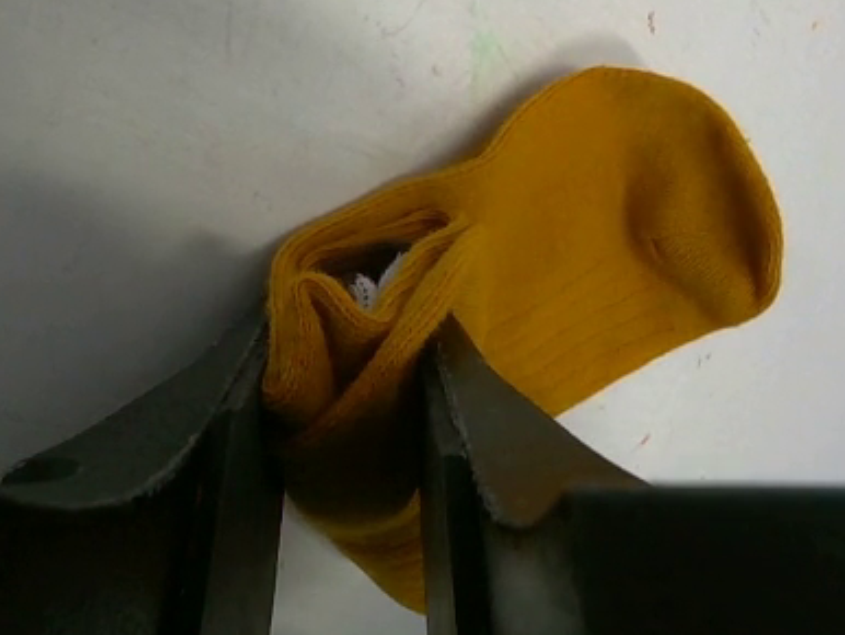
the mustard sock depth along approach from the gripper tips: 4.3 cm
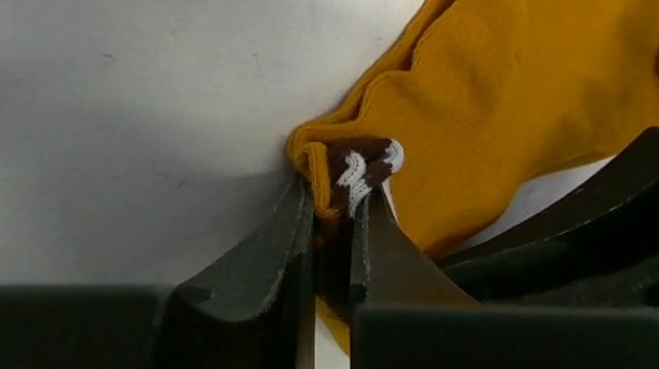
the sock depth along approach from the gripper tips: 6.2 cm
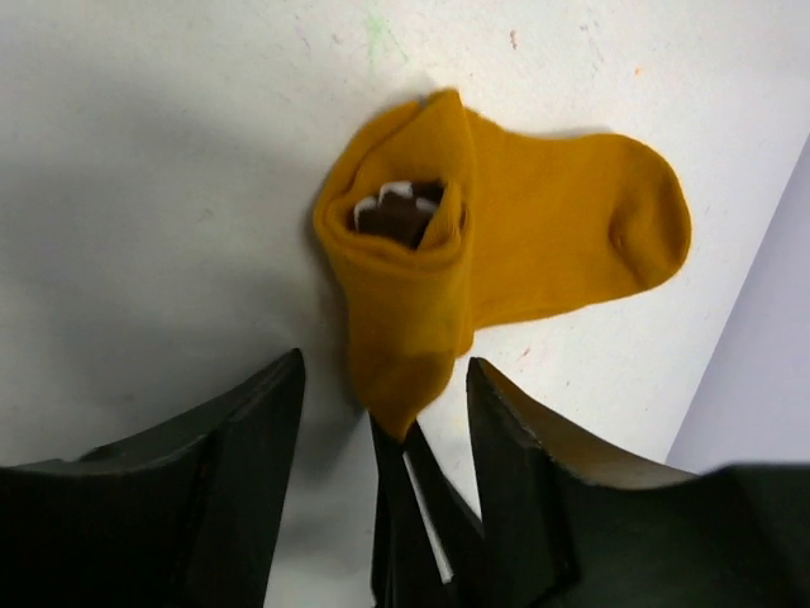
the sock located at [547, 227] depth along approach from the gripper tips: 8.1 cm
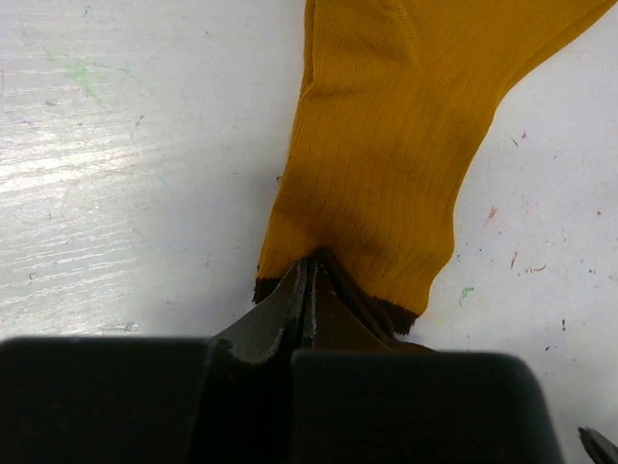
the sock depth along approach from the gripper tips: 7.6 cm
